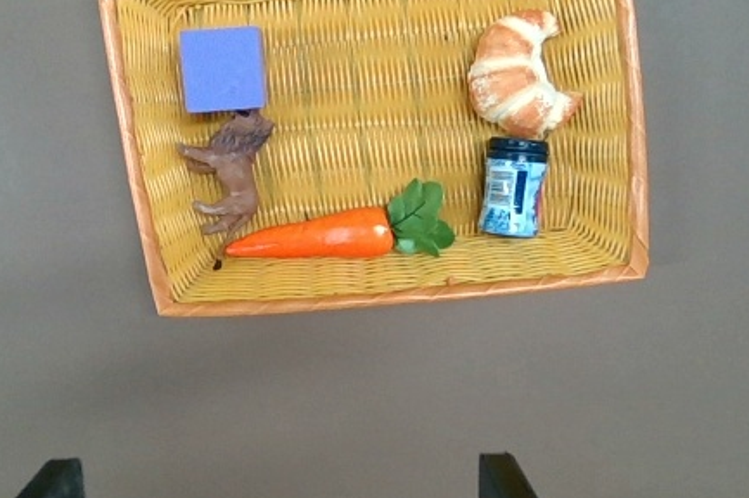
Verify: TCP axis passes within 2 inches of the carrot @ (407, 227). no
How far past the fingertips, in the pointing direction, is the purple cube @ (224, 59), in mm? 357 millimeters.
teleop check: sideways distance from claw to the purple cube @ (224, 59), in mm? Looks like 65 millimeters to the left.
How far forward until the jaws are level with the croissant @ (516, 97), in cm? About 36.7 centimeters, forward only.
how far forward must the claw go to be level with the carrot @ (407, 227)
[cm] 38.9 centimeters forward.
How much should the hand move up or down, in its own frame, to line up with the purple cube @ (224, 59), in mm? It's 141 millimeters up.
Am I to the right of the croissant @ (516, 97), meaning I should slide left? no
